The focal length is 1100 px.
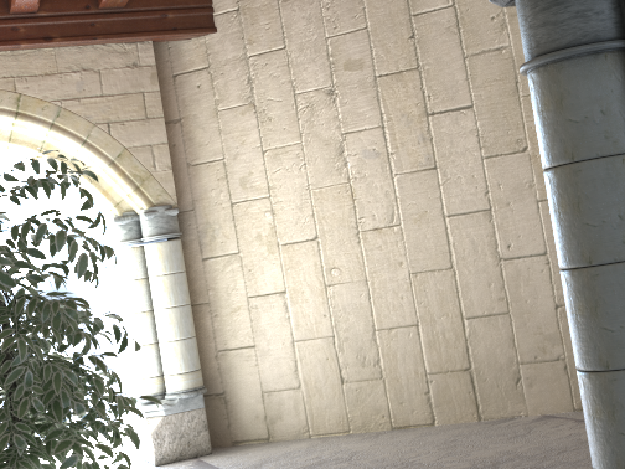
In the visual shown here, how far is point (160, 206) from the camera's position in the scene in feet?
25.4

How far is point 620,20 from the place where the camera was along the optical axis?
2.39 m

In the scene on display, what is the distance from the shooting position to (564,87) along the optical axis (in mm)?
2390

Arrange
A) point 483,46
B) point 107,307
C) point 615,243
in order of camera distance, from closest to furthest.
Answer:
1. point 615,243
2. point 483,46
3. point 107,307

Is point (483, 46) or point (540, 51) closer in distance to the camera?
point (540, 51)

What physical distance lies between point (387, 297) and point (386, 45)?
169cm

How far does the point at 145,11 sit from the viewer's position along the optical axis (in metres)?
7.72

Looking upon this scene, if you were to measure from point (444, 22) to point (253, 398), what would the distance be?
9.66 feet

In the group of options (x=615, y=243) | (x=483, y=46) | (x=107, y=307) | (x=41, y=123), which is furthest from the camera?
(x=107, y=307)

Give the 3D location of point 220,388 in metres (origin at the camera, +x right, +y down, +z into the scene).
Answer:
(-0.66, 1.11, 7.98)

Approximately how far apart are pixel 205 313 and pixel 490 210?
7.41 ft

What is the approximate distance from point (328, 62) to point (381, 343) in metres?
1.95

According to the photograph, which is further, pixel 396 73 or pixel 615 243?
pixel 396 73

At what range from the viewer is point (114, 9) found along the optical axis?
7.65 meters

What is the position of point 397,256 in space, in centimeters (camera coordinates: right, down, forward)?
(57, 15, 736)

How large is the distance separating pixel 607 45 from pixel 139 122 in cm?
576

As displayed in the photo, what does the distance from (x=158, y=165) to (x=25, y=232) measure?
4712mm

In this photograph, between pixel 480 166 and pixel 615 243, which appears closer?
pixel 615 243

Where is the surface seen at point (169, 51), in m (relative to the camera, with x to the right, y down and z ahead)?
(-1.04, -1.33, 8.05)

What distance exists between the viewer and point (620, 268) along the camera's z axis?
2.35 m

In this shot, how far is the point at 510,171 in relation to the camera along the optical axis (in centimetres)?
701

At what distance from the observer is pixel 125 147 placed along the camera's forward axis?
7740mm

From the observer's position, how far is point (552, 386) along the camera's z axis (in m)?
6.95
